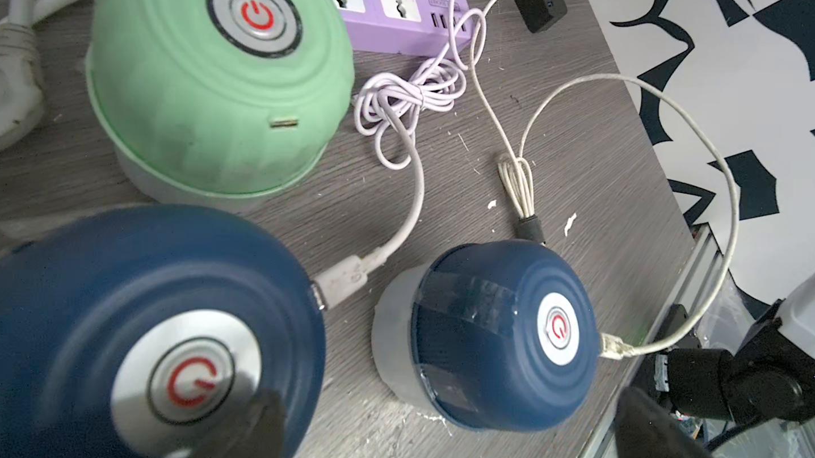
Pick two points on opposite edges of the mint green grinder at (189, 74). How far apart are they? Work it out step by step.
Real size: about 9.3 cm
Edges: (98, 120), (333, 2)
Size in the image = sqrt((333 - 98)^2 + (120 - 2)^2) = 263 px
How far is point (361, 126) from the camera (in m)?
0.263
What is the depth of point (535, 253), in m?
0.187
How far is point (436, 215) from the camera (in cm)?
29.4
